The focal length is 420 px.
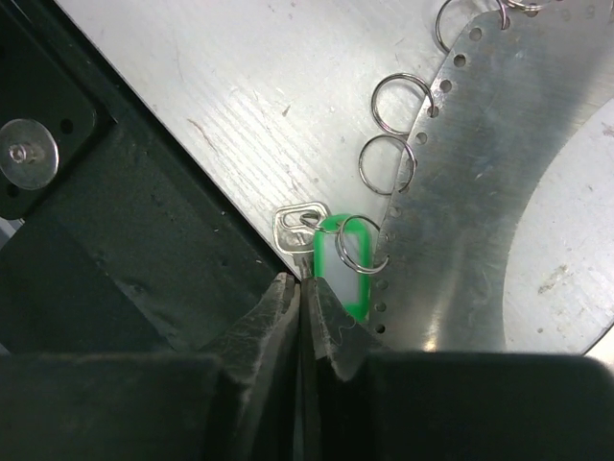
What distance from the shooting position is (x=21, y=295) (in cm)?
19.8

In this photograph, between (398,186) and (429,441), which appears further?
(398,186)

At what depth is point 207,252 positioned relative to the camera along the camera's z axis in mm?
181

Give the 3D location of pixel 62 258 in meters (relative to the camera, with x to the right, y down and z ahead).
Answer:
(-0.113, 0.013, 0.191)

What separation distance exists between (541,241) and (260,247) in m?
0.112

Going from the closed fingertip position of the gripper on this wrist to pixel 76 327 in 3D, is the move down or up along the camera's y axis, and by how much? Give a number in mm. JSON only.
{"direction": "down", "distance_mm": 28}

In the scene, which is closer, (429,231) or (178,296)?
(429,231)

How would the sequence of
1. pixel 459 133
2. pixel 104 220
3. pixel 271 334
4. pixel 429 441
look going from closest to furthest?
pixel 429 441 < pixel 271 334 < pixel 459 133 < pixel 104 220

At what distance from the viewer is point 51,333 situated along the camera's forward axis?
200 millimetres

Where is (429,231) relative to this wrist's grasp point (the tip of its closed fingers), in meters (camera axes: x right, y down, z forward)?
(0.051, -0.017, 0.014)

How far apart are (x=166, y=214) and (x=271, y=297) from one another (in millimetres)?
87

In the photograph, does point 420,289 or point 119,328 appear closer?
point 420,289

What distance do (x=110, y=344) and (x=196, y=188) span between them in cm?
8.7

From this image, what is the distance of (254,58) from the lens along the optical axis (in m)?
0.162

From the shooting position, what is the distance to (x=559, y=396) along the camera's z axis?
0.032 m

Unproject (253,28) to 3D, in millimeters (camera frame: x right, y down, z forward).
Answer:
(-21, -78, 160)

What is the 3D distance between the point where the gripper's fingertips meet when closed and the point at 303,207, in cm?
3.5

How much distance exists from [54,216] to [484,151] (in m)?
0.186

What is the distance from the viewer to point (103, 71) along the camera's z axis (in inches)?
6.84

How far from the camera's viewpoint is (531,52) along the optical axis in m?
0.147

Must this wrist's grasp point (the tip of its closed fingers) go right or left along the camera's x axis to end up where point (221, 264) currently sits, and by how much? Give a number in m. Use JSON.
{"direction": "left", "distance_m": 0.035}

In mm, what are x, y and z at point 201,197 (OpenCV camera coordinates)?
(-45, -14, 177)

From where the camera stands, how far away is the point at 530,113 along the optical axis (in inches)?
5.93

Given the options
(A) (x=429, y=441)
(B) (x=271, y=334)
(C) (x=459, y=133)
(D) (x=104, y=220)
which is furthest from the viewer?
(D) (x=104, y=220)

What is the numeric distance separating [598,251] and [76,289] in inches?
8.73

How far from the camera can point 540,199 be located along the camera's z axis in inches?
6.14

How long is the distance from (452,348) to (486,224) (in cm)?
5.2
